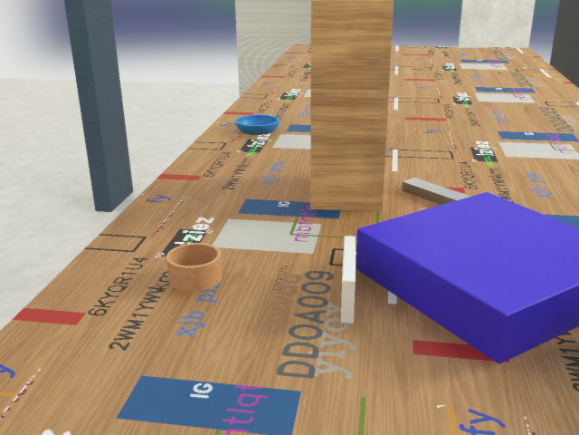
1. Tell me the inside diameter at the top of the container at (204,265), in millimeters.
Approx. 34 millimetres
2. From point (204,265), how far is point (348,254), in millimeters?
Approx. 100 millimetres
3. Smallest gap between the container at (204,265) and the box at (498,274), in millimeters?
Approx. 98 millimetres
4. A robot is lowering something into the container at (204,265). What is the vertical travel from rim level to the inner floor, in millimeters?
Approx. 16 millimetres
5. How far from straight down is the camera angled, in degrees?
Approx. 66 degrees
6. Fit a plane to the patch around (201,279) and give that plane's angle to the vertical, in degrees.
Approx. 1 degree
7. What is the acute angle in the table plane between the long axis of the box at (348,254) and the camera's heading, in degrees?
Approx. 6 degrees
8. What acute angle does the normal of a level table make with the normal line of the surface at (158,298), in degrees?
Approx. 0 degrees
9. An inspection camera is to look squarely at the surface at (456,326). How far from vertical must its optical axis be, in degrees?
Approx. 90 degrees
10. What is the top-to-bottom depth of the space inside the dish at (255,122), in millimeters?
Approx. 10 millimetres
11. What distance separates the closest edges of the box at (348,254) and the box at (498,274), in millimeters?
Approx. 6 millimetres
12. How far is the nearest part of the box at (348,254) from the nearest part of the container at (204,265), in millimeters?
Approx. 87 millimetres
